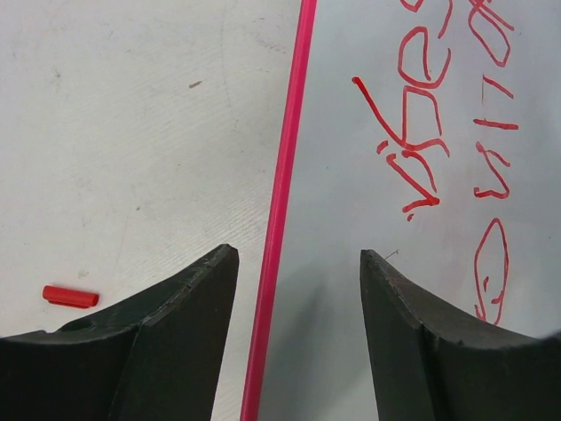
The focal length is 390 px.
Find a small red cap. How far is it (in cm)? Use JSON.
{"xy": [59, 296], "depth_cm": 31.8}
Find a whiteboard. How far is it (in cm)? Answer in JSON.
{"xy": [430, 172], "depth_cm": 21.0}
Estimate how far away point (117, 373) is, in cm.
6.2
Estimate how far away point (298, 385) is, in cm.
15.2
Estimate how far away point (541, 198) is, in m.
0.281
